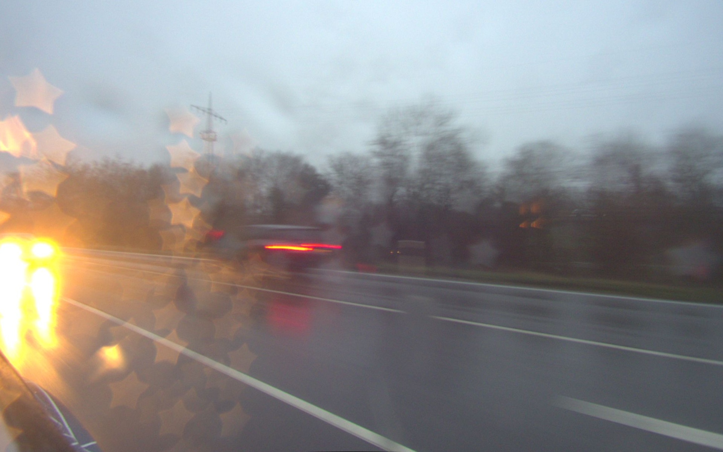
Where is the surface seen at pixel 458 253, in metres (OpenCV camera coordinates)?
(5.12, 1.41, 18.84)

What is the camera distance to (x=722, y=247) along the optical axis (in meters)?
13.0

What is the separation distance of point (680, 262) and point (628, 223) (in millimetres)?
3570

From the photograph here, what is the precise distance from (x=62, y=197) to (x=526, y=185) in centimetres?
7129

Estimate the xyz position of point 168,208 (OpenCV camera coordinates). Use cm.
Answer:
(-1889, -158, 3783)

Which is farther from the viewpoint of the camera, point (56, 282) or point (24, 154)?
point (56, 282)

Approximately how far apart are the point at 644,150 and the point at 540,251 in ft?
29.3

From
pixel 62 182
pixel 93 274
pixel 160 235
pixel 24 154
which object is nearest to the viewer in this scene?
pixel 24 154

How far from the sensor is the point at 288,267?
9927 millimetres

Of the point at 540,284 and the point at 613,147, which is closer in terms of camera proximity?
the point at 540,284

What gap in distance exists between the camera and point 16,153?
10.4 feet

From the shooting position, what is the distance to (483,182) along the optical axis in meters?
21.0

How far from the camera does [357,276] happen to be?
1049cm

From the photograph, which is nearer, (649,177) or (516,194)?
(516,194)

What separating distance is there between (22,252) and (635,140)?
30.2 m

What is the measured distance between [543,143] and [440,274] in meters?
22.1

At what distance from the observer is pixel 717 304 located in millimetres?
6833

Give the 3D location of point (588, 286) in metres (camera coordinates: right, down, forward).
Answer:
(5.08, 1.32, 8.21)

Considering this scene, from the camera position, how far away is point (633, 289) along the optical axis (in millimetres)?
8300

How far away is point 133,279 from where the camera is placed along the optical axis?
35.1ft

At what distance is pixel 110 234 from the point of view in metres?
43.1

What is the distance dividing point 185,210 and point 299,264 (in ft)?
109

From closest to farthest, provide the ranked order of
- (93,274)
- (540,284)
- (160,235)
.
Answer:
(540,284) < (93,274) < (160,235)
